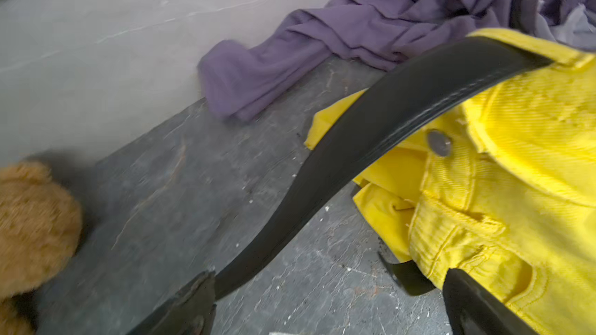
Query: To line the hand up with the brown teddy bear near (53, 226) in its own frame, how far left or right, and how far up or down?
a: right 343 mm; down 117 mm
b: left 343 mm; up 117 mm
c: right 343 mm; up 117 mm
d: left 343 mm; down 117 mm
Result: d
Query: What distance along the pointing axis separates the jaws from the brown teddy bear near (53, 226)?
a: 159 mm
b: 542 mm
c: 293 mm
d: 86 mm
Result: a
